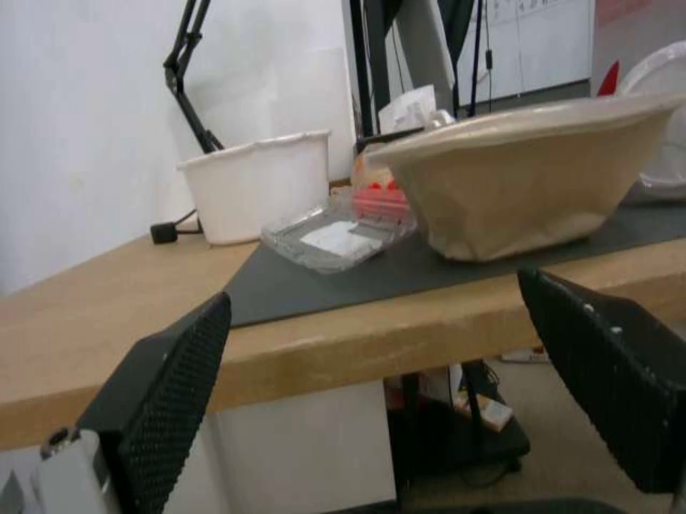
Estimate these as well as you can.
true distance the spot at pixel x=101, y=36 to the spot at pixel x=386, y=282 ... 86.2cm
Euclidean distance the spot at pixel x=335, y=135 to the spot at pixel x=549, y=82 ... 240.9cm
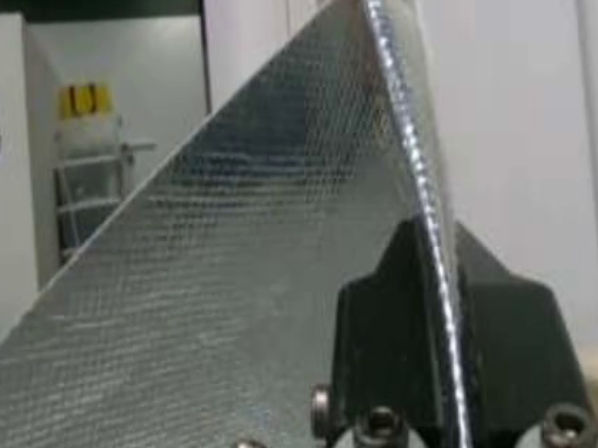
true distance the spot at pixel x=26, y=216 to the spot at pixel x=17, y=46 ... 60.7cm
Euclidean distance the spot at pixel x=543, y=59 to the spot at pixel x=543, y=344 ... 151.6cm
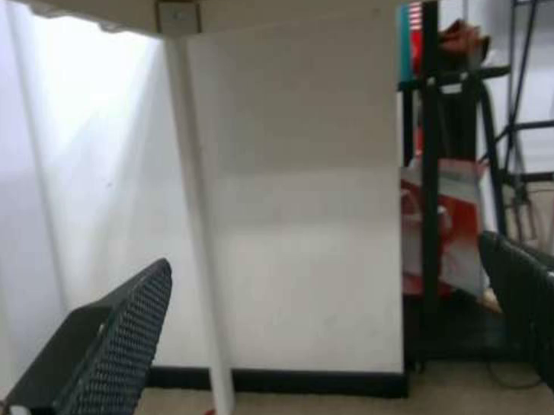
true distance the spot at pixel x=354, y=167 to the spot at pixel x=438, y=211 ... 33.0cm
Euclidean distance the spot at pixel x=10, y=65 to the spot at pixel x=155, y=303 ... 106.3cm
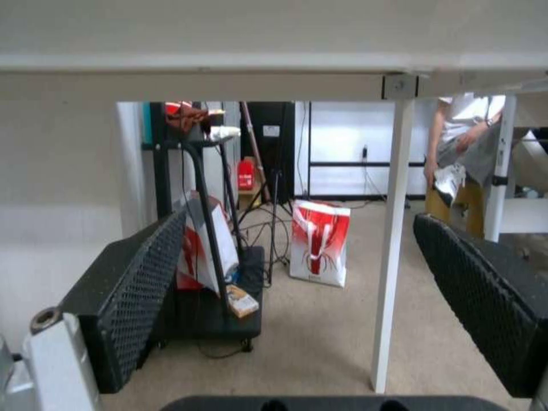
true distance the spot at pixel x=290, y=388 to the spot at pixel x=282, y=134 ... 208.9cm
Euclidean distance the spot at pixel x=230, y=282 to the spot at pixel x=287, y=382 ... 44.6cm
